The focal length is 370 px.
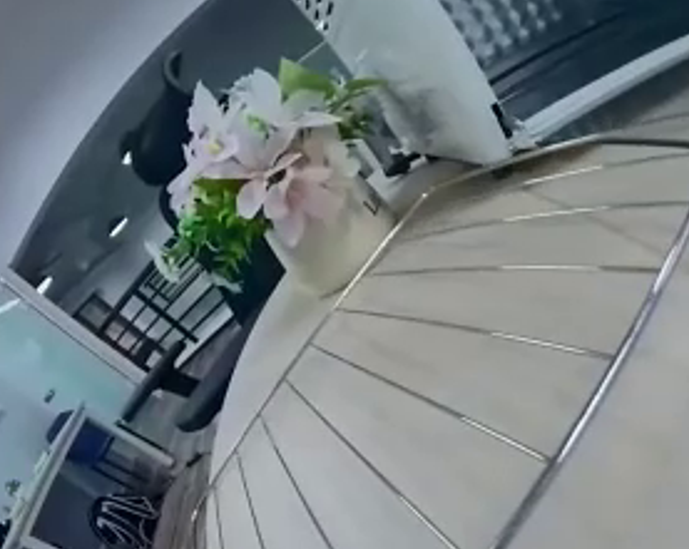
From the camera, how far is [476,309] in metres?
0.193

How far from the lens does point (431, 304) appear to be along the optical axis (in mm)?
227

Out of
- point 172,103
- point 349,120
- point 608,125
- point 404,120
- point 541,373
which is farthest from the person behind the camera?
point 172,103

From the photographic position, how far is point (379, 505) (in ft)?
0.438

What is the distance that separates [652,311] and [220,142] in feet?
0.923

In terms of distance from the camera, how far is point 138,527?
69.65 inches

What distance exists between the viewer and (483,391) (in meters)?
0.146

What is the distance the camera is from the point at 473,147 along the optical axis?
0.289 m

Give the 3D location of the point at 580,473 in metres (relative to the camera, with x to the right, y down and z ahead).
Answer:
(0.074, 0.058, 0.091)

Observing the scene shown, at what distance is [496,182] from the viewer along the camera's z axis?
30.4 centimetres

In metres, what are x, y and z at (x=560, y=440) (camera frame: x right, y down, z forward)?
(0.073, 0.052, 0.104)

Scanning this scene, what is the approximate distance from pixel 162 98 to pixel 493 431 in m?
0.868

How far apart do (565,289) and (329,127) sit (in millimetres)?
205

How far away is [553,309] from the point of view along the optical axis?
0.511ft

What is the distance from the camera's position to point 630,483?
0.255 feet

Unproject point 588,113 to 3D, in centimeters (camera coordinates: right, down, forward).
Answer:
(16.3, -12.6, 24.1)

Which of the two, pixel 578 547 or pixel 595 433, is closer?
pixel 578 547

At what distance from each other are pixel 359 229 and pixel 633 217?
0.682ft

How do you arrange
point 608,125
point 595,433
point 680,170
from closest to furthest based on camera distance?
point 595,433, point 680,170, point 608,125

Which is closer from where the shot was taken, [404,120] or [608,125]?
[608,125]

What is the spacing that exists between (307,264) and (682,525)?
0.309 meters

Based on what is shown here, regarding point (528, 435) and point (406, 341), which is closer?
point (528, 435)

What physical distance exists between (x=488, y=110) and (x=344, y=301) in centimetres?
18.2
